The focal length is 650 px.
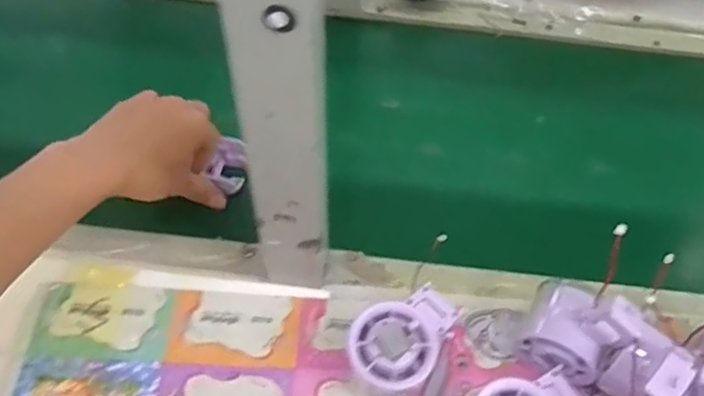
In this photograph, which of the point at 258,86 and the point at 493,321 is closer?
the point at 258,86

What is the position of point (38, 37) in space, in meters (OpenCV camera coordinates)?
(-0.312, -0.162, 0.667)

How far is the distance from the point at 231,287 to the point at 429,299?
0.487ft

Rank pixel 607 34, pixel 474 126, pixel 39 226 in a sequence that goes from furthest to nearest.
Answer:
pixel 607 34 > pixel 474 126 > pixel 39 226

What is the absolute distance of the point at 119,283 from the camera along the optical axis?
19.42 inches

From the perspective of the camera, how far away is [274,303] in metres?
0.487

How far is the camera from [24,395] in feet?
1.468

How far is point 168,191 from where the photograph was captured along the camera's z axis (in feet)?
1.645

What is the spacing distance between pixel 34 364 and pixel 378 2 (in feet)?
1.579

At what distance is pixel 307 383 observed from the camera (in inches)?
18.17

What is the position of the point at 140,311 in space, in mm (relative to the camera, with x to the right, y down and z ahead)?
(-150, 81, 480)

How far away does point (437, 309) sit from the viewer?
461 millimetres

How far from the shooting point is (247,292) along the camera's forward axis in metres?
0.490

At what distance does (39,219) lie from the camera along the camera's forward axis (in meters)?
0.390

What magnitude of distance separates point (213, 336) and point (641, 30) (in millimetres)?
557

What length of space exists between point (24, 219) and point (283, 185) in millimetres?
147

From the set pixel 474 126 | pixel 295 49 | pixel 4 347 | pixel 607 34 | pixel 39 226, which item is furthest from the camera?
pixel 607 34

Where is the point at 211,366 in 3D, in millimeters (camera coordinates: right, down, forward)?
(-97, 117, 464)

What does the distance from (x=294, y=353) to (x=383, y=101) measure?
0.890ft

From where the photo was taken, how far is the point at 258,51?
0.989 feet

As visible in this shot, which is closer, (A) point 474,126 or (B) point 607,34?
(A) point 474,126

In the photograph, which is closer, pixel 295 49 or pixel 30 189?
pixel 295 49

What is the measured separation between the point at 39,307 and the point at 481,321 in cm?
31.9
